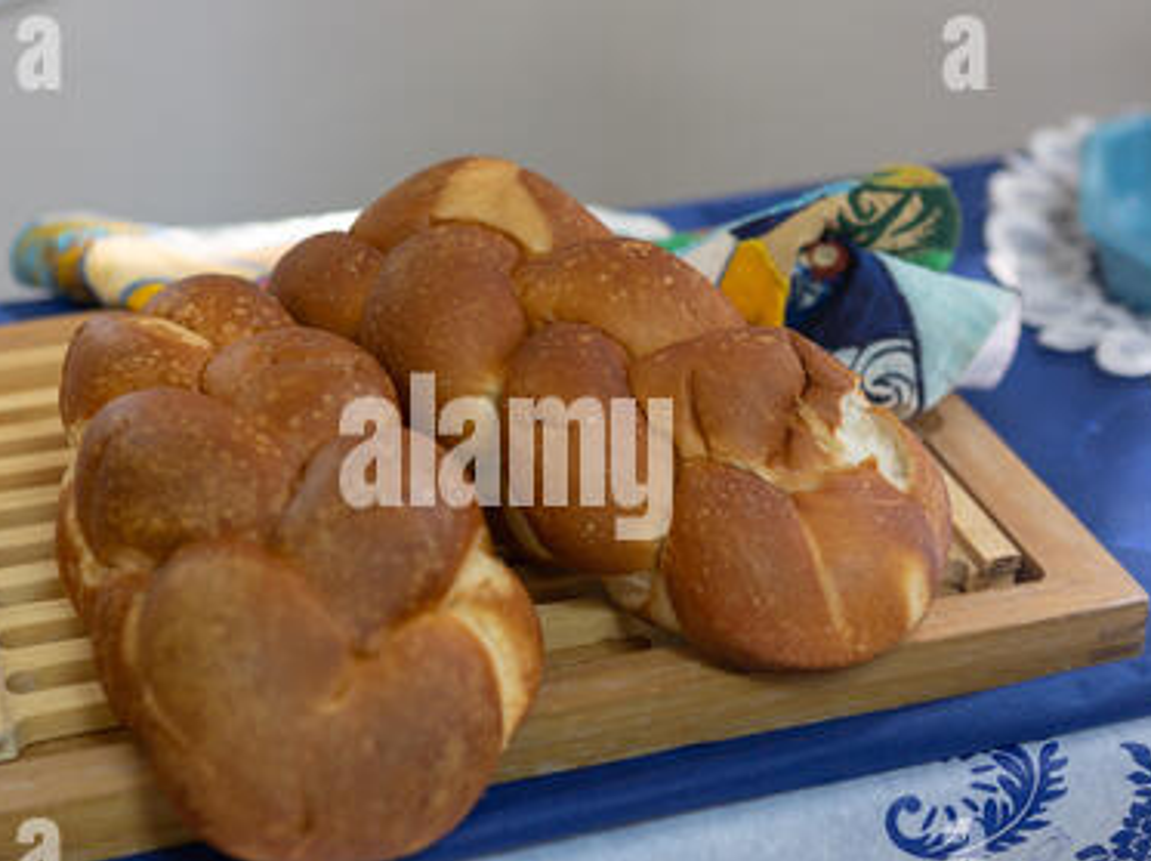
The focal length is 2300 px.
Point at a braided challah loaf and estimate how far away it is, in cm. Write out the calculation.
Pixel: (649, 325)
Edge pixels: (365, 214), (921, 615)
Size in the image = sqrt((921 - 365)^2 + (615 - 214)^2) = 686 px
True size: about 20.8 cm
Depth = focal length * true size / size in the image = 2300 * 20.8 / 686 = 69.7 cm
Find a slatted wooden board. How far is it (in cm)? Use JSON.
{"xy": [60, 736], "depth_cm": 69.1}
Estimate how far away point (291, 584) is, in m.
0.634
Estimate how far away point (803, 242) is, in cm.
84.6
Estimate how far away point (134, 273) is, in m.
0.925
